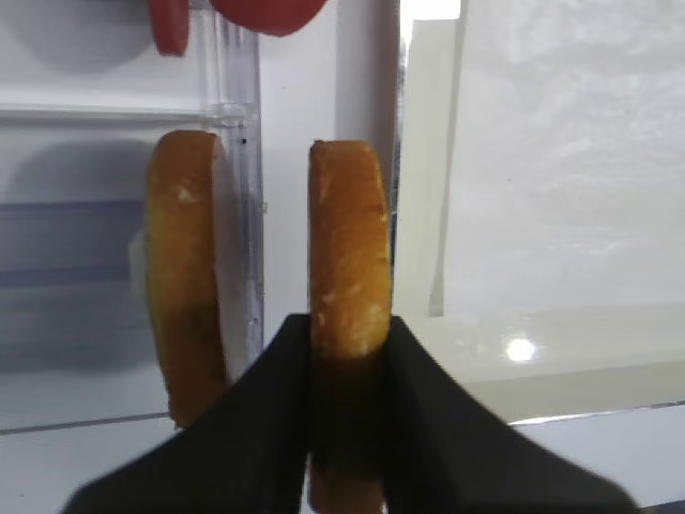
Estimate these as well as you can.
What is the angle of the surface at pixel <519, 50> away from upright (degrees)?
89°
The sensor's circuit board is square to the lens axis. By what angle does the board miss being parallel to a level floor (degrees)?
22°
